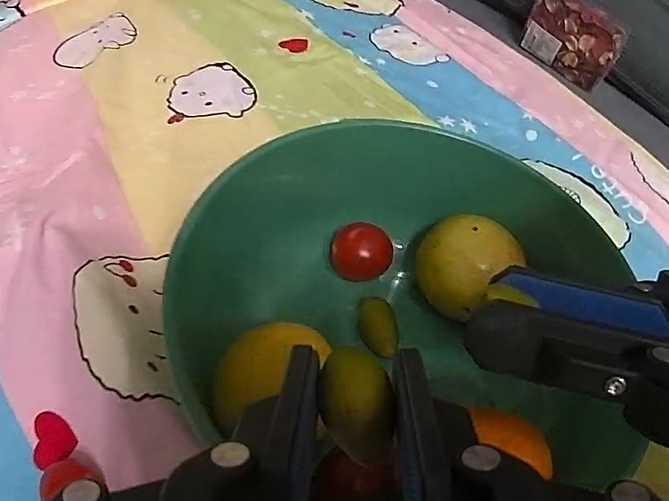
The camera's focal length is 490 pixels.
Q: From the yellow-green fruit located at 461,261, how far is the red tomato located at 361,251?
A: Approximately 5.3 centimeters
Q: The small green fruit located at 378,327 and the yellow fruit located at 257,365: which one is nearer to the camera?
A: The yellow fruit
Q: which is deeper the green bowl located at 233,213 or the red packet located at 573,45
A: The red packet
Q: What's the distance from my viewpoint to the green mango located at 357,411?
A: Approximately 10.7 centimeters
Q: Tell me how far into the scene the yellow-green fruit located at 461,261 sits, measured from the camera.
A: Approximately 23.7 centimeters
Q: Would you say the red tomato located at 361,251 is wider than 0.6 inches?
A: Yes
